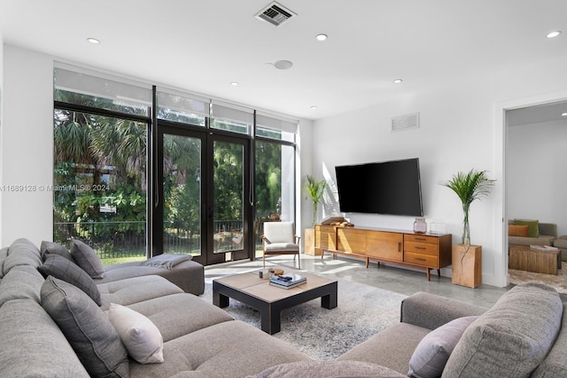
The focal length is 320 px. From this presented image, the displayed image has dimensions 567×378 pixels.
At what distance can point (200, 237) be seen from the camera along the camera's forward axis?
5230mm

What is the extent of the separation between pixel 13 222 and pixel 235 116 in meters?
3.45

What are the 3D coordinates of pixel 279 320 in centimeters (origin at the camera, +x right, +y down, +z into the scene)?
(-3, 117, 281)

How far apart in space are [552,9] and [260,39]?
2.67 meters

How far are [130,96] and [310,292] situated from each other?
3.58m

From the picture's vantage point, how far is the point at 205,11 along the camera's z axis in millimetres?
2806

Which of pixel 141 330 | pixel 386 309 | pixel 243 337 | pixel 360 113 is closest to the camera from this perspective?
pixel 141 330

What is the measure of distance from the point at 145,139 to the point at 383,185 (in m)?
3.90

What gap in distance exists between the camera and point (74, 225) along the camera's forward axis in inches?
159

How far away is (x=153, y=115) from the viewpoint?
464cm

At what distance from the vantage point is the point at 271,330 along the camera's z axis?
2.72m

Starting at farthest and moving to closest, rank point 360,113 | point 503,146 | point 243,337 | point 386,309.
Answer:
1. point 360,113
2. point 503,146
3. point 386,309
4. point 243,337

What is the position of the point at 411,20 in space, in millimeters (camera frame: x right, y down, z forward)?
(1203, -1583, 2961)

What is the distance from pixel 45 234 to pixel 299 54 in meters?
3.65

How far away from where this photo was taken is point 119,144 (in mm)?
4418

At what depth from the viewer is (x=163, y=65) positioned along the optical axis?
3.98 metres

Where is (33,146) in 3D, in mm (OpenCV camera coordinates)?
(-2873, -487, 3622)

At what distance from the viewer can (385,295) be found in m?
3.88

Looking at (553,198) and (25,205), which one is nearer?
(25,205)

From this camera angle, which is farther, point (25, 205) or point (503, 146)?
point (503, 146)

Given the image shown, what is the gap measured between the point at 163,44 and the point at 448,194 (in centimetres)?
440

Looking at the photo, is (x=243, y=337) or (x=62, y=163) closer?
(x=243, y=337)

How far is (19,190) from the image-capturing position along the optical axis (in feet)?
11.6
